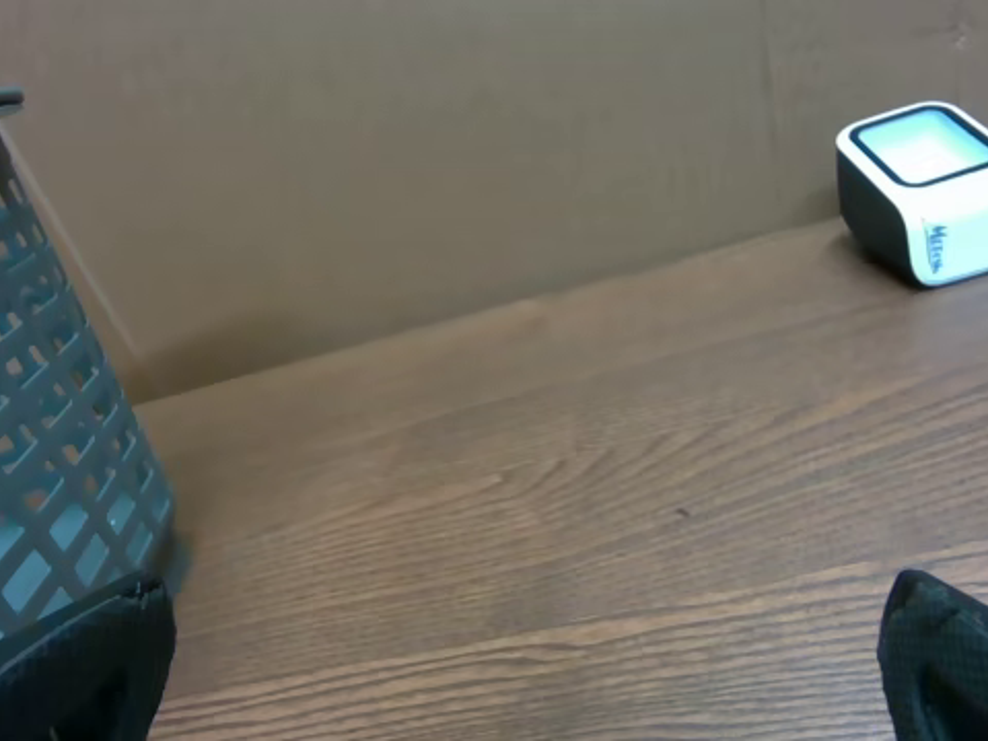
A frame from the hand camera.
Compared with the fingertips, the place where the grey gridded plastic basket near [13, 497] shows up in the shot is higher.
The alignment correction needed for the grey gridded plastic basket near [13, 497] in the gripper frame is 21.1 cm to the left and 9.8 cm down.
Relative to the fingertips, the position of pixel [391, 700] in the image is lower.
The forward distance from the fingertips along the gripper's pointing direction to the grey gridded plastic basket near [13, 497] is 15.6 cm.
